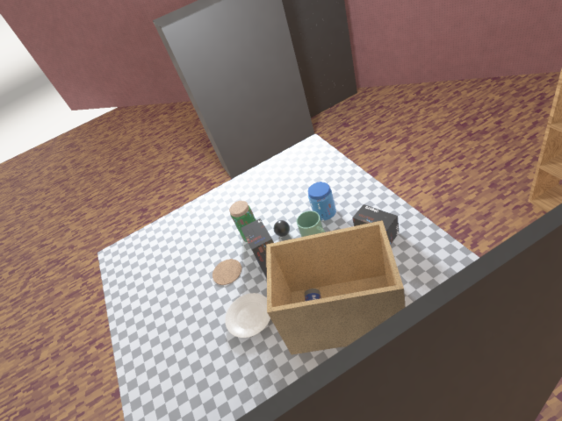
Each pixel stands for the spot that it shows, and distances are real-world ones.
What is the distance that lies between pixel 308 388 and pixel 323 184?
929 millimetres

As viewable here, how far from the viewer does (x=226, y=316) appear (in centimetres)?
110.5

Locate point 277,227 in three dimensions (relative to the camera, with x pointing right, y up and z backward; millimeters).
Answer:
(-10, -57, -1255)

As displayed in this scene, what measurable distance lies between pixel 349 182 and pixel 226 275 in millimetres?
557

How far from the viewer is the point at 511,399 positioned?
33.38 inches

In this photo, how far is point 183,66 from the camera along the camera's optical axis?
246.1 centimetres

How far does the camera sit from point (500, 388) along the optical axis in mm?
726

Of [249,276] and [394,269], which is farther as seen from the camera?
[249,276]

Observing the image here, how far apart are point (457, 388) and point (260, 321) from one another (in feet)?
1.952

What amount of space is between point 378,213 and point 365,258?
7.22 inches

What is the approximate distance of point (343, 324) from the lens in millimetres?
887

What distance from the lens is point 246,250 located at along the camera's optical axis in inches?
50.86

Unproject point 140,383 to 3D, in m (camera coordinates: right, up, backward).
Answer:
(-0.388, -0.481, -1.046)

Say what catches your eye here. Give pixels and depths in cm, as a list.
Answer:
- mug (309,221): 126.5 cm
- ball (281,228): 125.2 cm
- coaster (226,272): 124.1 cm
- jar (241,216): 122.2 cm

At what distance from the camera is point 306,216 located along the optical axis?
4.087 feet

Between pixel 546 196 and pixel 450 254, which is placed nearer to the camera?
pixel 450 254

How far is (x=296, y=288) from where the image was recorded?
1110 millimetres

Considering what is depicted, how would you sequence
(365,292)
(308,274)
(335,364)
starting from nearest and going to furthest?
(335,364) → (365,292) → (308,274)
